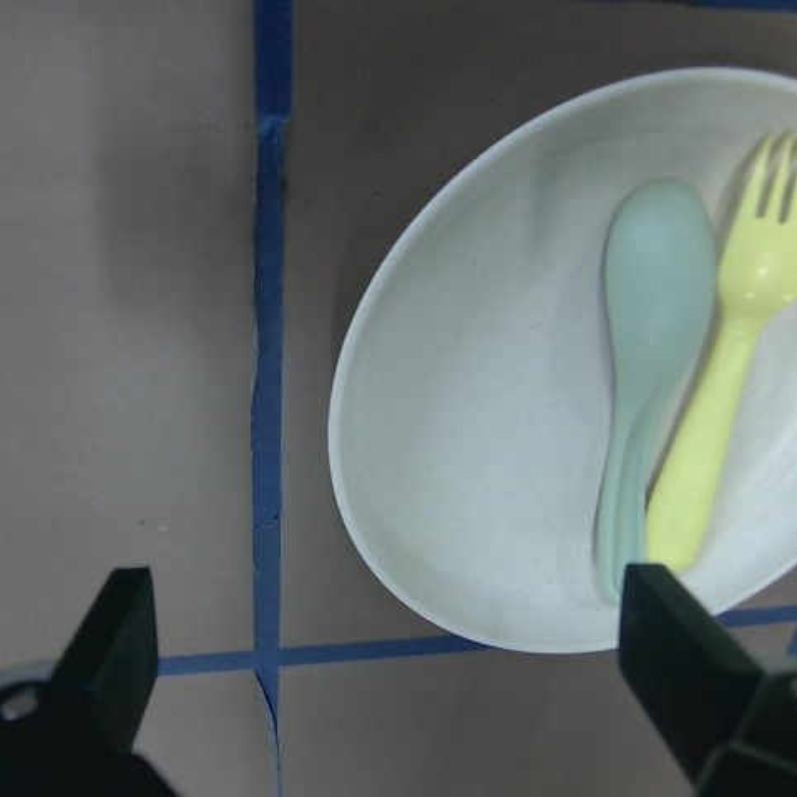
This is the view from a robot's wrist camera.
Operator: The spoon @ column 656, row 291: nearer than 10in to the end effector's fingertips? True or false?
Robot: True.
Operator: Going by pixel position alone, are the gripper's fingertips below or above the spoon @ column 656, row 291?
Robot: Below.
